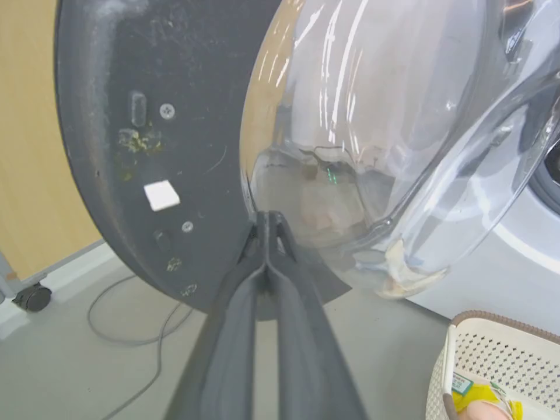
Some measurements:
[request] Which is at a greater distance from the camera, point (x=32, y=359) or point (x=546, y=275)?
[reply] Point (x=32, y=359) is the farther one.
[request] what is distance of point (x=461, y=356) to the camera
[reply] Looks like 52.3 centimeters.
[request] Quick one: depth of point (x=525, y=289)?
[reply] Around 49.5 centimeters.
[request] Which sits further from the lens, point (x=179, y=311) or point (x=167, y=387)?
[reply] Point (x=179, y=311) is the farther one.
